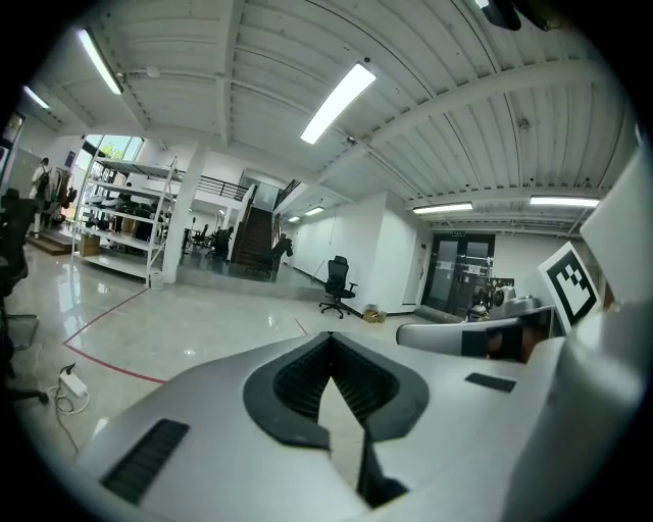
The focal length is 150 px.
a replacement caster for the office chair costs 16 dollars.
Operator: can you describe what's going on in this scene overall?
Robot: it's a wide fisheye view of a bright indoor workspace with a shiny floor, white walls and a ribbed white ceiling with strip lights. there's a white shelving rack on the left, a staircase further back and dark glass doors towards the right. a grey and black gripper fills the foreground.
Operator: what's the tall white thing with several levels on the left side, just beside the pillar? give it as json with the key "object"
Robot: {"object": "shelving rack"}
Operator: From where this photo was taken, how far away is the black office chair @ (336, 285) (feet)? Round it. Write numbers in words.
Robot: ten feet
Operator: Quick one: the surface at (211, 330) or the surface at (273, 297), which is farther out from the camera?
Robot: the surface at (273, 297)
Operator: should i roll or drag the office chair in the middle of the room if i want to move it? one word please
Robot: roll
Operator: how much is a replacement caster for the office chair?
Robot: a replacement caster costs 16 dollars.
